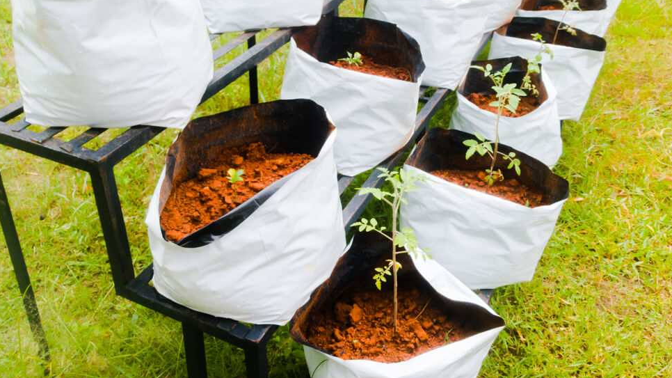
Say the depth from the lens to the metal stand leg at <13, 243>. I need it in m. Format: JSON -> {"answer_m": 1.35}
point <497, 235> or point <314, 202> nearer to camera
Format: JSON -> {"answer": "point <314, 202>"}
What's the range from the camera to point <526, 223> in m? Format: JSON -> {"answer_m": 1.43}
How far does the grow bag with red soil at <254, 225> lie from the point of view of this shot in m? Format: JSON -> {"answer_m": 1.12}
